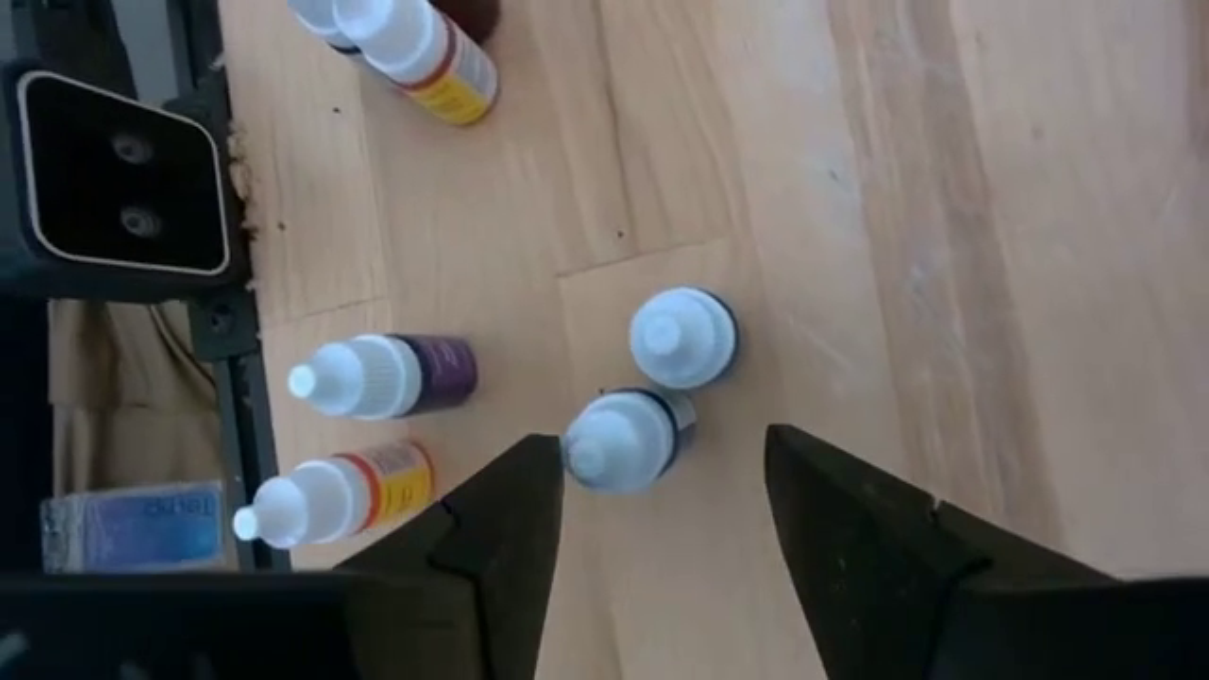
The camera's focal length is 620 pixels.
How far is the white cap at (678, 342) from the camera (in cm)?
10.3
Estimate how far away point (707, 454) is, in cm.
13.6
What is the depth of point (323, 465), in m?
0.129
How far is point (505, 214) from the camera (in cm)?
15.2
